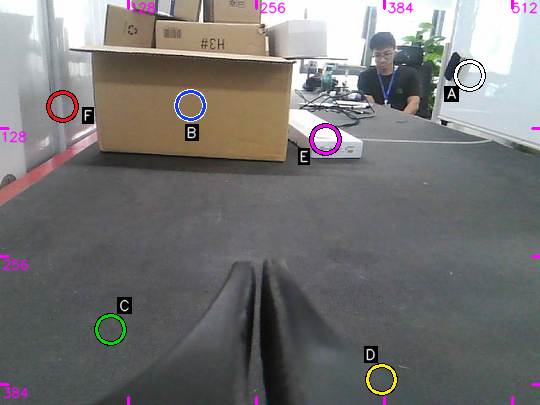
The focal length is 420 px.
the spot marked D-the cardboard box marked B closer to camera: spot marked D
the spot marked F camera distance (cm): 105.7
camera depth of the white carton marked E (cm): 110.2
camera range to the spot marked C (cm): 39.3
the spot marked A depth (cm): 164.3
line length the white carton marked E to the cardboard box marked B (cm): 36.5
